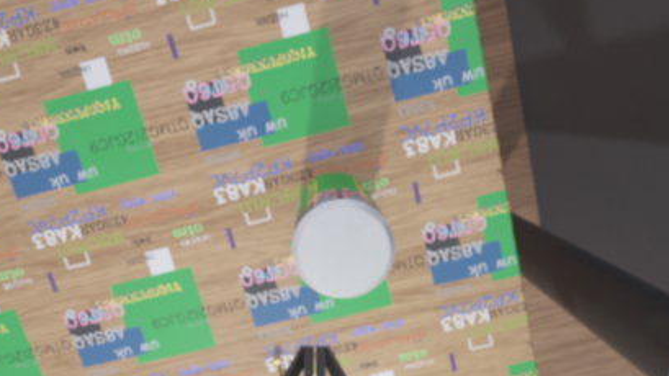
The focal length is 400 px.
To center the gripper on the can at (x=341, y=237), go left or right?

right

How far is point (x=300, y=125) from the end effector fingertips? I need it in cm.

24.1 cm

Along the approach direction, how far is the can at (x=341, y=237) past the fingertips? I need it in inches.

4.2 in

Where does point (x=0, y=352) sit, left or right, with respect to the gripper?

left

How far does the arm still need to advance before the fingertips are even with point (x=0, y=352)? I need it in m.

0.232 m

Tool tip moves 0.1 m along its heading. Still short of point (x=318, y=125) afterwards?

yep

